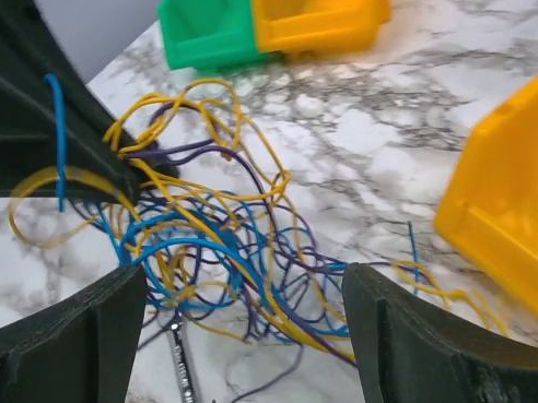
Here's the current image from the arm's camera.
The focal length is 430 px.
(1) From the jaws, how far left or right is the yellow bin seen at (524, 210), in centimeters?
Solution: Right by 16.4 cm
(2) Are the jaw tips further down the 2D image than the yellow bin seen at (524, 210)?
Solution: Yes
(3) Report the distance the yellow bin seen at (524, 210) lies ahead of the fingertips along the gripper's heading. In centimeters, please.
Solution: Roughly 8.5 cm
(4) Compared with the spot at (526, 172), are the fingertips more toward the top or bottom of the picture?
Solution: Bottom
